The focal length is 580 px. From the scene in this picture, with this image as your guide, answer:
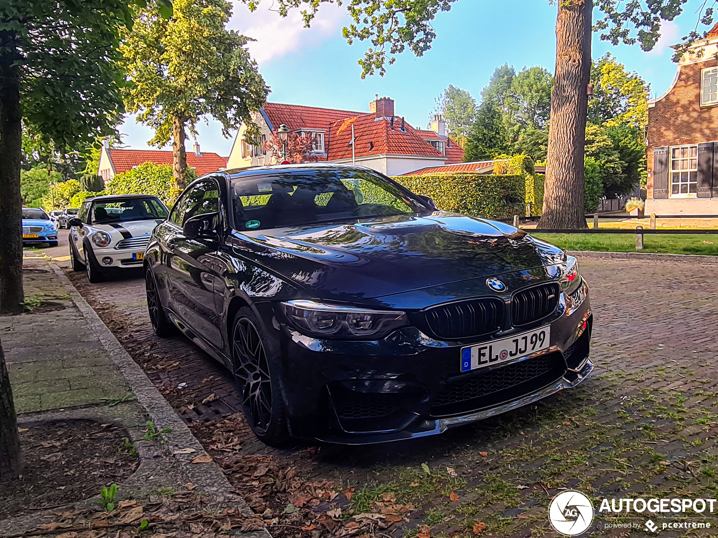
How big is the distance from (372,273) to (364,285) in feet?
0.36

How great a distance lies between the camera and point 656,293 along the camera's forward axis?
7.63 metres

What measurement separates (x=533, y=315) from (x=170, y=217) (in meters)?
4.35

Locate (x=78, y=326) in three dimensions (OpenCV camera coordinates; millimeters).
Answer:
(-3420, 704, 7129)

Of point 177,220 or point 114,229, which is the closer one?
point 177,220

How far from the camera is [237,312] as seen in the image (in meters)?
3.74

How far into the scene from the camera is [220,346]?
4215mm

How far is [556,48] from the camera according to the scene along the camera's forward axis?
15.7m

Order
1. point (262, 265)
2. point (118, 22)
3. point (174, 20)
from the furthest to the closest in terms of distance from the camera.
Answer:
1. point (174, 20)
2. point (118, 22)
3. point (262, 265)

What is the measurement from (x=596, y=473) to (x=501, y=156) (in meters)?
34.8

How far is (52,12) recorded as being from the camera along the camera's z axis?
6078 millimetres

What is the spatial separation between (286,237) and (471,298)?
4.57 feet

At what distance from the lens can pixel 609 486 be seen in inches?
109

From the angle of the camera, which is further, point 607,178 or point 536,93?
point 536,93

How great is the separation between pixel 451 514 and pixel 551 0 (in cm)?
1919

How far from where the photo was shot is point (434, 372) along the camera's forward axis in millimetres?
2936

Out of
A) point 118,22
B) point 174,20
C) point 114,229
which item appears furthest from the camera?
point 174,20

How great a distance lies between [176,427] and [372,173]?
2774 mm

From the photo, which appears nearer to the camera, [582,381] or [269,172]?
[582,381]

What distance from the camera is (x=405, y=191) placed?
17.0 ft

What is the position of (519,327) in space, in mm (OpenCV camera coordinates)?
(874, 319, 3172)

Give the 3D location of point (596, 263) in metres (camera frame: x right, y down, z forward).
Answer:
(4.46, -0.10, 10.97)

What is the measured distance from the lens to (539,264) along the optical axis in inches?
136
